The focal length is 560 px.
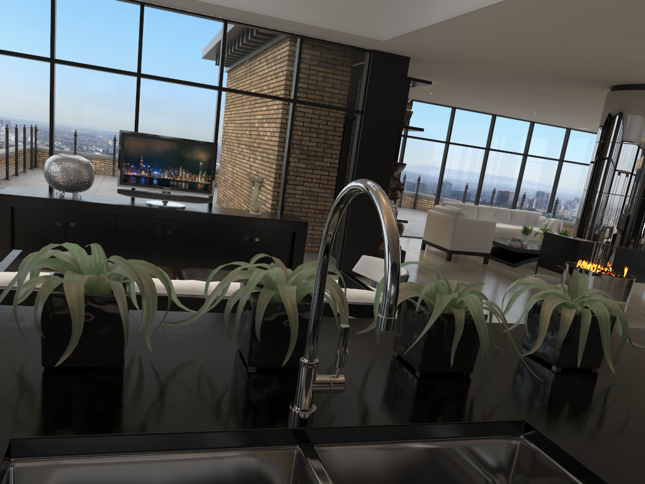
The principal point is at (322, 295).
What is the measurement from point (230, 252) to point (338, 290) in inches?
199

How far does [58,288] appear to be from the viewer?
3.55 ft

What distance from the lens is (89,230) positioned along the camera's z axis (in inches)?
218

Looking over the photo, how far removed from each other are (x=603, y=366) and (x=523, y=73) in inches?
243

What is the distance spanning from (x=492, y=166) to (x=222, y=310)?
1056cm

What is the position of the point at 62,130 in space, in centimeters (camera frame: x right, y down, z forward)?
(-274, -173, 584)

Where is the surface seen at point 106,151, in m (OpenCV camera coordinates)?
(-2.34, -1.56, 6.03)

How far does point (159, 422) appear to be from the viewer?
88cm

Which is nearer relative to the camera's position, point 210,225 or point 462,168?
point 210,225

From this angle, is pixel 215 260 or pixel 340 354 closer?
pixel 340 354

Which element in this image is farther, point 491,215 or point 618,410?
point 491,215

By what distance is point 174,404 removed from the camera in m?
0.95

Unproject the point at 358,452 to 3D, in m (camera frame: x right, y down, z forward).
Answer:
(0.06, 0.28, 0.98)

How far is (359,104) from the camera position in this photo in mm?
6736

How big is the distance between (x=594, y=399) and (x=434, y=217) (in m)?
8.95

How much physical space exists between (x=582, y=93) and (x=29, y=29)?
6.74m

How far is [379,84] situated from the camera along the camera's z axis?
6638mm

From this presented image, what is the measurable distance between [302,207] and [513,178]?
283 inches

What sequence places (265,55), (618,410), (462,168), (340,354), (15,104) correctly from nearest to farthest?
(340,354) < (618,410) < (15,104) < (265,55) < (462,168)

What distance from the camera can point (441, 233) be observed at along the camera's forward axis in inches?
381

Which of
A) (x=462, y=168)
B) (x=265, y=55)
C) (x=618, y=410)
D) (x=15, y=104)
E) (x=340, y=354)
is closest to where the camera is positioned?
(x=340, y=354)

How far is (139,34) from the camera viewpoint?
18.9 ft

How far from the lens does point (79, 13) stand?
5.60m
